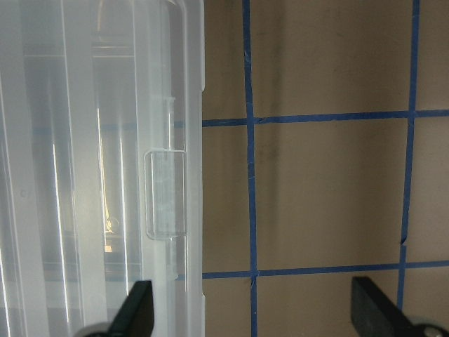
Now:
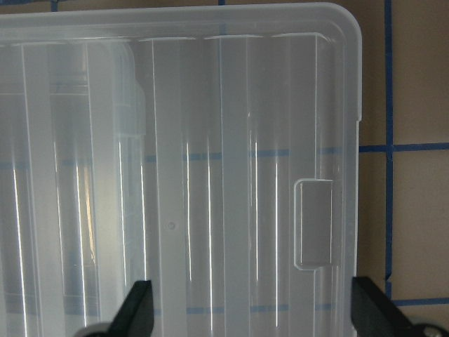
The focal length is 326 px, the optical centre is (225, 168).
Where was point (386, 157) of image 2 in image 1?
[408, 123]
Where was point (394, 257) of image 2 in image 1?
[410, 222]
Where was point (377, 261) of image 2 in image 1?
[394, 226]
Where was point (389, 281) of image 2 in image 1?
[404, 244]
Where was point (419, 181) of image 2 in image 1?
[438, 147]
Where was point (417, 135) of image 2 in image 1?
[439, 101]
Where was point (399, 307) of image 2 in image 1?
[412, 269]
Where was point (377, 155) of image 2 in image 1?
[400, 121]
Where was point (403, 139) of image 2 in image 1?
[425, 105]
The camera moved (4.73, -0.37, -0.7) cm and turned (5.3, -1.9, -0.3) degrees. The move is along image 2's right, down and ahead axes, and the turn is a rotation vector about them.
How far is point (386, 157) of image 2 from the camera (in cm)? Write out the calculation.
Same point in image 1: (408, 123)
Lens distortion: small
With the camera's turn undone = (408, 123) rotated by (-5.3, 1.9, 0.3) degrees = (421, 154)
Disparity in x = 421 - 386 = 35 px
Pixels from centre = 421 - 225 = 196 px
Depth = (focal length * move right - pixels from centre * move ahead) / disparity = (326 * 4.73 - 196 * (-0.7)) / 35 = (1541.98 - (-137.2)) / 35 = 1679.18 / 35 = 48.0 cm
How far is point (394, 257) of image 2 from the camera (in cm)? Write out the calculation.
Same point in image 1: (410, 222)
Lens distortion: small
With the camera's turn undone = (410, 222) rotated by (-5.3, 1.9, 0.3) degrees = (428, 256)
Disparity in x = 428 - 394 = 34 px
Pixels from centre = 428 - 225 = 203 px
Depth = (focal length * move right - pixels from centre * move ahead) / disparity = (326 * 4.73 - 203 * (-0.7)) / 34 = (1541.98 - (-142.1)) / 34 = 1684.08 / 34 = 49.5 cm
